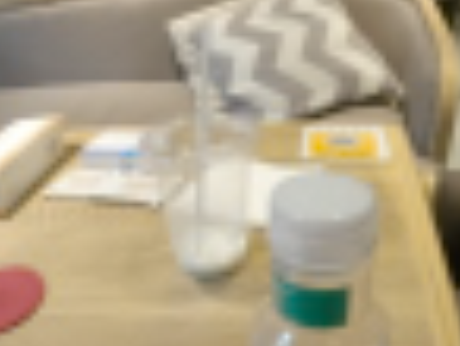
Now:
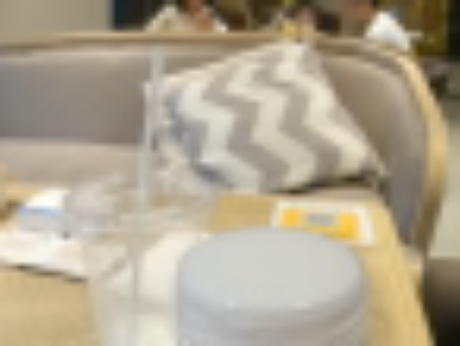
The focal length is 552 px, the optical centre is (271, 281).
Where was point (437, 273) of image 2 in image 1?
[452, 183]
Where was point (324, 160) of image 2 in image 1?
[345, 83]
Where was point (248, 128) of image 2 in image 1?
[272, 58]
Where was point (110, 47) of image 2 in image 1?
out of view
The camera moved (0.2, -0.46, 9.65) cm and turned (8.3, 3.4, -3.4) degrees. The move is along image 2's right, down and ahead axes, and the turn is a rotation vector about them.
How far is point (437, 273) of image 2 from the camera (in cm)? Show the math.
Match in image 1: (452, 183)
Lens distortion: too large to triangulate
Depth ≈ 70.5 cm
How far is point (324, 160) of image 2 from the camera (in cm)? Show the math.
Match in image 1: (345, 83)
Lens distortion: too large to triangulate
Depth ≈ 119.2 cm
